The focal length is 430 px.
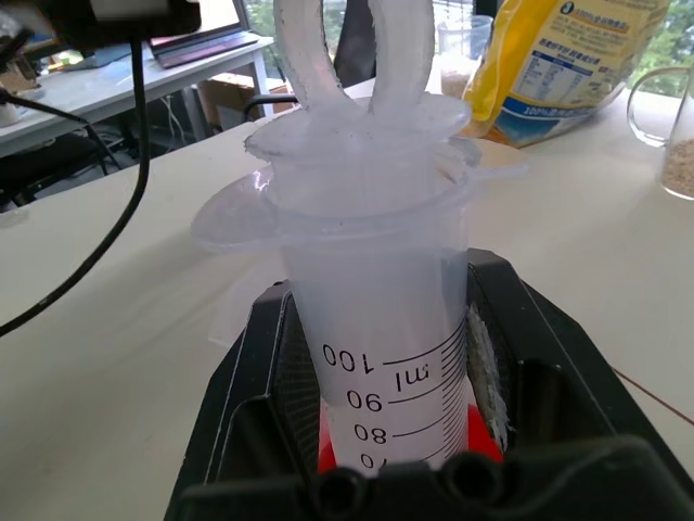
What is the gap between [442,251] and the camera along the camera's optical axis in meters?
0.070

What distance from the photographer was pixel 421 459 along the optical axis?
9.1cm

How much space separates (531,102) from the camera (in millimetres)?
401

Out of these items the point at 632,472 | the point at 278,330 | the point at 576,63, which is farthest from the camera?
the point at 576,63

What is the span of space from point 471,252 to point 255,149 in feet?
0.147

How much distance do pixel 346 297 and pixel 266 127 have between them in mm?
34

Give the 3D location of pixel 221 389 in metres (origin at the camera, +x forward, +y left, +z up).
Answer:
(0.064, 0.018, -0.019)

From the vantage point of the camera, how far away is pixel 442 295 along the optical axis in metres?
0.074

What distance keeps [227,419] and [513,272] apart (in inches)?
2.09

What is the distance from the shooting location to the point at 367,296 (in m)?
0.070

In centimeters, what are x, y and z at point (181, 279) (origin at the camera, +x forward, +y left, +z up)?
(32.8, 12.4, -1.5)

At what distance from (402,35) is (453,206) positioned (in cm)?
2.6

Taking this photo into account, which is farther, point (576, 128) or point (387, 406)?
point (576, 128)

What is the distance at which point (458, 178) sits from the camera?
0.069 meters

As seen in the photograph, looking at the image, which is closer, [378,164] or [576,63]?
[378,164]

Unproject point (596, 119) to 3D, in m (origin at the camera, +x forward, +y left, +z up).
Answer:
(0.478, -0.285, 0.157)

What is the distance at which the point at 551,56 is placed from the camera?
1.222ft

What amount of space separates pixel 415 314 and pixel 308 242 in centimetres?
2.2

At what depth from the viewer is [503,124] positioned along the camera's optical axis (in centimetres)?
42.6

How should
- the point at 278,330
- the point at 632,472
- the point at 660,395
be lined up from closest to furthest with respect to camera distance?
1. the point at 632,472
2. the point at 278,330
3. the point at 660,395

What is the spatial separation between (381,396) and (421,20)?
63 mm

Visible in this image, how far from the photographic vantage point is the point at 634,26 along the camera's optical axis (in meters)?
0.344

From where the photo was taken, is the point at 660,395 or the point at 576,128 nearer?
the point at 660,395
